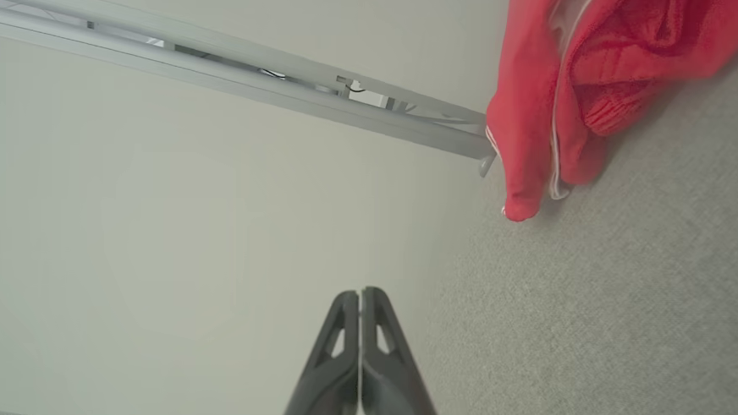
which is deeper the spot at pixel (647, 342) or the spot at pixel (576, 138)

the spot at pixel (576, 138)

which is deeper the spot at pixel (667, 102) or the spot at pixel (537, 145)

the spot at pixel (537, 145)

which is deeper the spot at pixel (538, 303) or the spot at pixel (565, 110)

the spot at pixel (538, 303)

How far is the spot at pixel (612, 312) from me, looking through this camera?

19.2 centimetres

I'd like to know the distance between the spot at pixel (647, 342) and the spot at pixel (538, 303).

7.6 centimetres

